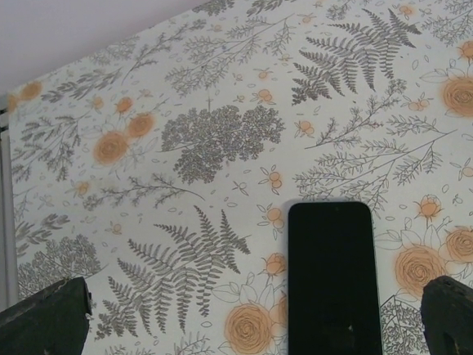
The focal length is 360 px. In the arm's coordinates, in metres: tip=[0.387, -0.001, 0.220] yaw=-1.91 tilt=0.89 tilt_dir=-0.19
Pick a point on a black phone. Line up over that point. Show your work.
Black phone: at (333, 321)
Going straight down, the gripper lands at: (302, 323)
Gap right in the image ≈ 0.023 m
Gap up in the image ≈ 0.000 m
Image right, in the arm's axes = (cos(yaw), sin(yaw)) = (cos(-1.91), sin(-1.91)) = (-0.333, -0.943)
Image up, in the arm's axes = (-sin(yaw), cos(yaw)) = (0.943, -0.333)
Move = gap right × image right + gap up × image up = 0.023 × (-0.333, -0.943) + 0.000 × (0.943, -0.333) = (-0.008, -0.022) m
New position = tip + move = (0.387, -0.001) + (-0.008, -0.022) = (0.379, -0.023) m
Length of the move = √((-0.008)² + (-0.022)²) = 0.023 m
Lined up before the move (within 0.02 m)? 0.023 ≥ 0.02, so no
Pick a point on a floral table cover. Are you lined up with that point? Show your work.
Floral table cover: at (386, 91)
Going straight down, the gripper lands at: (302, 323)
Gap right in the image ≈ 0.098 m
Gap up in the image ≈ 0.210 m
Image right, in the arm's axes = (cos(yaw), sin(yaw)) = (cos(-1.91), sin(-1.91)) = (-0.333, -0.943)
Image up, in the arm's axes = (-sin(yaw), cos(yaw)) = (0.943, -0.333)
Move = gap right × image right + gap up × image up = 0.098 × (-0.333, -0.943) + 0.210 × (0.943, -0.333) = (0.165, -0.162) m
New position = tip + move = (0.387, -0.001) + (0.165, -0.162) = (0.552, -0.163) m
Length of the move = √(0.165² + (-0.162)²) = 0.231 m
Lined up (within 0.02 m)? 0.231 ≥ 0.02, so no
